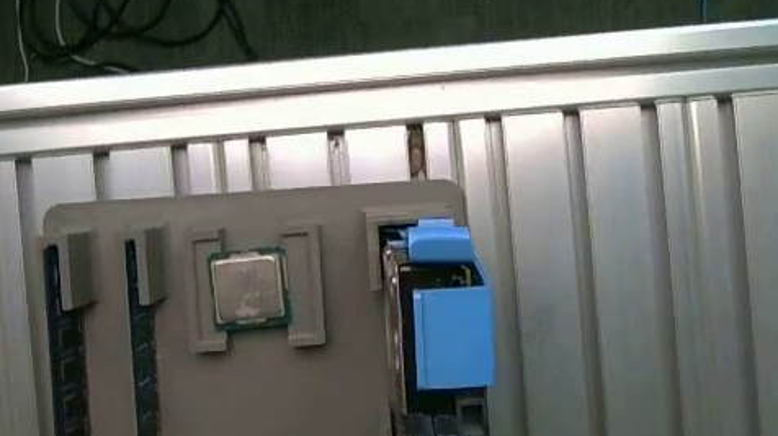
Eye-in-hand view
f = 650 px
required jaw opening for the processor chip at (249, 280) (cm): 3.4
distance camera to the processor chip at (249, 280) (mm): 306
